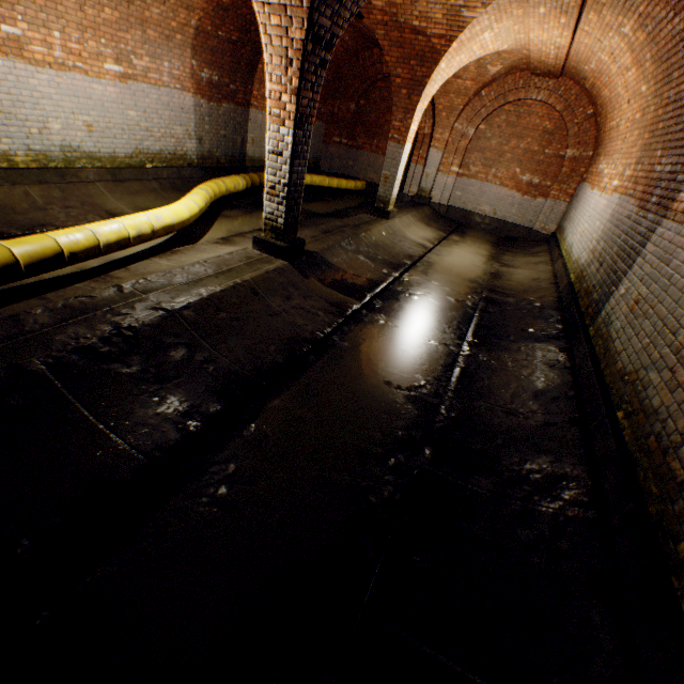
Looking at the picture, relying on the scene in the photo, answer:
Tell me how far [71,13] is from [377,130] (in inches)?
407

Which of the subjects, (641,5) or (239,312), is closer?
(239,312)

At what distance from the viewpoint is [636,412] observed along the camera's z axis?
9.57ft

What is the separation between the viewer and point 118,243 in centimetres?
475

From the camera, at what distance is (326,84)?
496 inches

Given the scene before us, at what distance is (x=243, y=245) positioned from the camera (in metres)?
6.51

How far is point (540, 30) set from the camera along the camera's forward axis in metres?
6.82

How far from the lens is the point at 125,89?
708 centimetres

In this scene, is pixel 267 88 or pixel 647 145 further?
pixel 647 145

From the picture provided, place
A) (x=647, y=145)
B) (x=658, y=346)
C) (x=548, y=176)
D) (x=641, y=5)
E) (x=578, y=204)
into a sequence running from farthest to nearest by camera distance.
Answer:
(x=548, y=176), (x=578, y=204), (x=647, y=145), (x=641, y=5), (x=658, y=346)

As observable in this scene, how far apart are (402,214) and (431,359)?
283 inches

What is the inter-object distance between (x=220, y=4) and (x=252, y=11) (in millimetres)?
931

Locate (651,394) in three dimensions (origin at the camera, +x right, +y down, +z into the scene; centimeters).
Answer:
(255, 44, 282)

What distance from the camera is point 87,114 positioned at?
668cm

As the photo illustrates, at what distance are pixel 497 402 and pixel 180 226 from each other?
567cm

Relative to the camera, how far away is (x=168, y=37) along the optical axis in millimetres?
7312

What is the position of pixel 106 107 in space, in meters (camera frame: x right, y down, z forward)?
(-4.76, -4.74, 6.91)

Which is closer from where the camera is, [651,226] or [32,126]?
[651,226]

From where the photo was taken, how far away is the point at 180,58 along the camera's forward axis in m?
7.75

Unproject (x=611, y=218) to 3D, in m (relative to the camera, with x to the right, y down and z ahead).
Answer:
(4.70, -2.15, 5.95)

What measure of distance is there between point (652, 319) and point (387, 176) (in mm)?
7348

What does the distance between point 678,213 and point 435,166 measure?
10.1m

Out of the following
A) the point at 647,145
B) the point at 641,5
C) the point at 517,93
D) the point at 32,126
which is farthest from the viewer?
the point at 517,93
